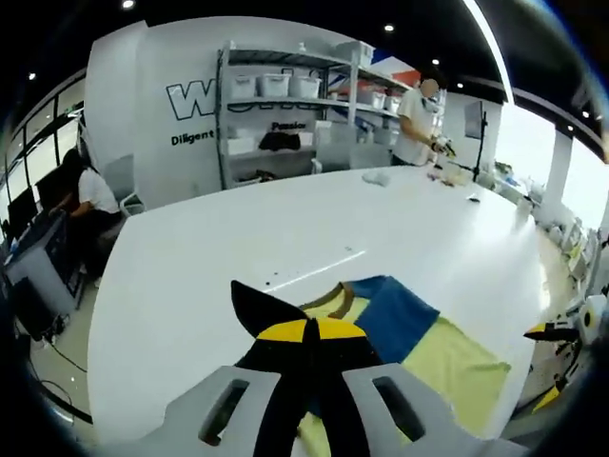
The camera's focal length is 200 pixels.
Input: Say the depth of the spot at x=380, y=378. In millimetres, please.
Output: I'd say 51 millimetres.
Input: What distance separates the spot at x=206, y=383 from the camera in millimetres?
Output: Close to 45 millimetres.
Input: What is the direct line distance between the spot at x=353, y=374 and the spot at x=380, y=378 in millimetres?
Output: Estimated: 10 millimetres.
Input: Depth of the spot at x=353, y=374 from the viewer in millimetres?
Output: About 54 millimetres from the camera.
